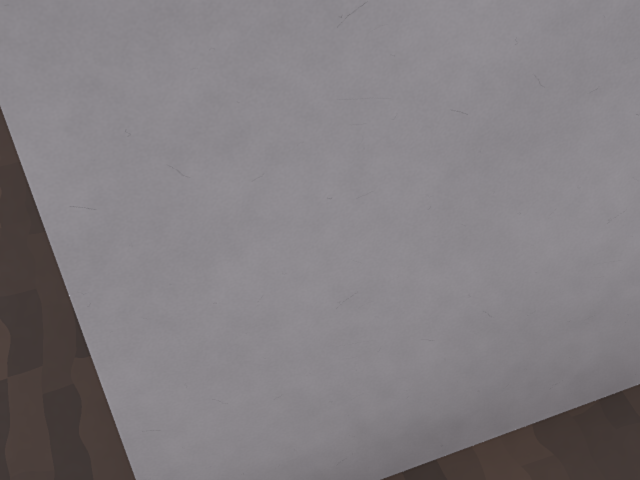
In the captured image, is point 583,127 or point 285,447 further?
point 285,447

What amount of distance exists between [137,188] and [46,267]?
23.9 centimetres

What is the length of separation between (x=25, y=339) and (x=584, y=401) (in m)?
0.243

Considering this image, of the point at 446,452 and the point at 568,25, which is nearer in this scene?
the point at 568,25

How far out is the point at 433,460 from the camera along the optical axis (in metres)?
0.316

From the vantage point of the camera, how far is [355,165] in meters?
0.191

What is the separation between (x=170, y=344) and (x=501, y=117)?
4.02 inches

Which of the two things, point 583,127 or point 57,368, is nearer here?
point 583,127

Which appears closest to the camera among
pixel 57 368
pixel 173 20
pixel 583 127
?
pixel 173 20

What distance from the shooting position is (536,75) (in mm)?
193

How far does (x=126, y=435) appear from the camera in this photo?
231 mm

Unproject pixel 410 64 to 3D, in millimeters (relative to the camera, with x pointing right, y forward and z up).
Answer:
(20, 176, 38)

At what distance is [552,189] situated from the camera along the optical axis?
226mm

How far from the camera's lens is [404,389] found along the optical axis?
27.1cm

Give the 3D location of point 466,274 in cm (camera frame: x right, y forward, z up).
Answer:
(4.3, 23.8, -1.0)

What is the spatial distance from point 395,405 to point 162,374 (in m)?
0.092

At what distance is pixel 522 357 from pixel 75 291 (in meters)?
0.166

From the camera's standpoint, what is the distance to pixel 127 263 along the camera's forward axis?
18.5cm

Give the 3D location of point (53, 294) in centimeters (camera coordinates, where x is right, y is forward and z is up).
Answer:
(-12.5, 37.9, -2.6)

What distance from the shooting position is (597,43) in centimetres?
19.3

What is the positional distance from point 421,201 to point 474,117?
2.6cm

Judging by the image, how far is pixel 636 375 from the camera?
1.092 feet

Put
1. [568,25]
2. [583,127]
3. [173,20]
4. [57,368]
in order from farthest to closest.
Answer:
[57,368] > [583,127] > [568,25] > [173,20]
